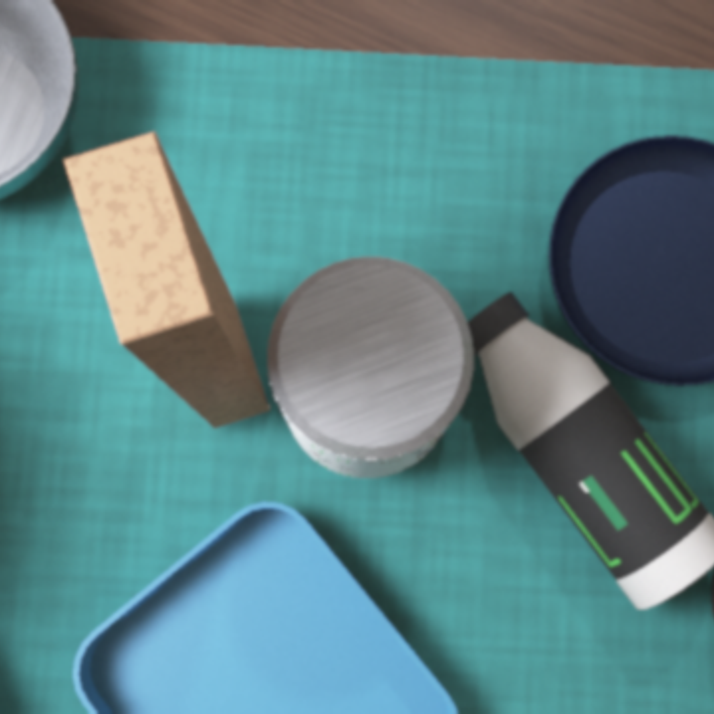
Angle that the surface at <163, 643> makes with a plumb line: 90°
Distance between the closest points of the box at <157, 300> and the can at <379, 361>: 7 millimetres
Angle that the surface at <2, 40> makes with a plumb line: 51°
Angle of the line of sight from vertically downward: 10°
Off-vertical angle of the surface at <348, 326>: 90°
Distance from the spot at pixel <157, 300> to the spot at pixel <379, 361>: 120 millimetres
